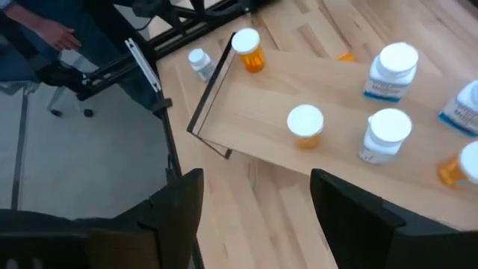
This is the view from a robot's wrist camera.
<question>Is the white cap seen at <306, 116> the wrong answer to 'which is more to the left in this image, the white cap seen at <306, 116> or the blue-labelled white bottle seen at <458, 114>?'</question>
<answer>no</answer>
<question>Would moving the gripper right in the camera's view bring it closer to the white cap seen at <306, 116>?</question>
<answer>yes</answer>
